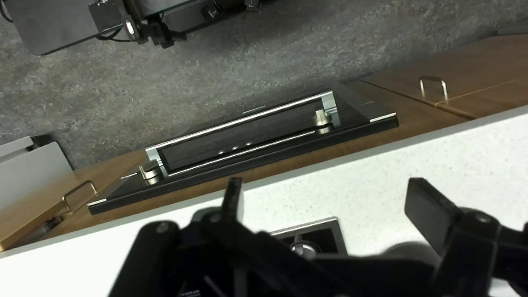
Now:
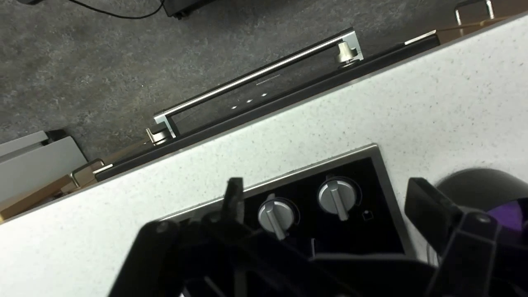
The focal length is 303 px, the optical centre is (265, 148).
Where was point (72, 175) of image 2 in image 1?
[64, 198]
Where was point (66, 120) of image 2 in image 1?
[53, 125]
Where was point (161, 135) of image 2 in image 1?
[152, 173]
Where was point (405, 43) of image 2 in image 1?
[370, 120]
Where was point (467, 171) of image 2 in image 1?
[407, 244]
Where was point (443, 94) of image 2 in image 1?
[390, 184]
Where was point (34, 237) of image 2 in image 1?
[33, 271]
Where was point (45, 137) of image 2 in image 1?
[31, 142]
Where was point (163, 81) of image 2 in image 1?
[153, 96]
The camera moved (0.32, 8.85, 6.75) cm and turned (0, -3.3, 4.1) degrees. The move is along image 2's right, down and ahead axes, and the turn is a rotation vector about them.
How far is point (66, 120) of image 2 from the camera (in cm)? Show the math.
In image 1: (53, 125)
Lens distortion: small
With the camera's turn undone = (53, 125) rotated by (0, 3.3, -4.1) degrees = (77, 140)
Disparity in y = 140 - 120 = 20 px
Pixels from centre = 140 - 148 = -8 px
Depth = (focal length * move down - pixels from centre * move ahead) / disparity = (303 * 8.85 - (-8) * 6.75) / 20 = (2681.55 - (-54)) / 20 = 2735.55 / 20 = 136.8 cm
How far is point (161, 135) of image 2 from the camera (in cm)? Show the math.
In image 1: (152, 173)
Lens distortion: small
With the camera's turn undone = (152, 173) rotated by (0, 3.3, -4.1) degrees = (173, 180)
Disparity in y = 180 - 135 = 45 px
Pixels from centre = 180 - 148 = 32 px
Depth = (focal length * move down - pixels from centre * move ahead) / disparity = (303 * 8.85 - 32 * 6.75) / 45 = (2681.55 - 216) / 45 = 2465.55 / 45 = 54.8 cm
